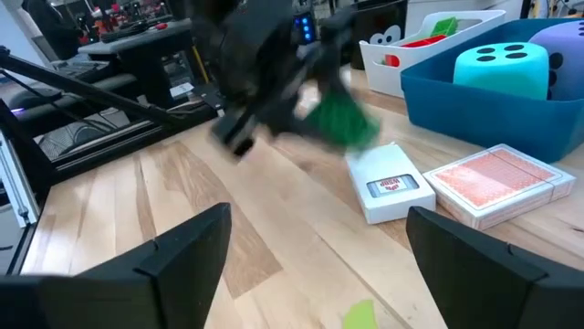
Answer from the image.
(1) Compared with panning right, does panning the camera left carry more or less chance of the cyan die seen at (x=504, y=68) blocking the middle of the view?
Solution: less
(2) If the image is split into two equal columns numbered 0 and 1 from the left, which holds the blue tray seen at (x=487, y=118), column 1 or column 0?
Solution: column 1
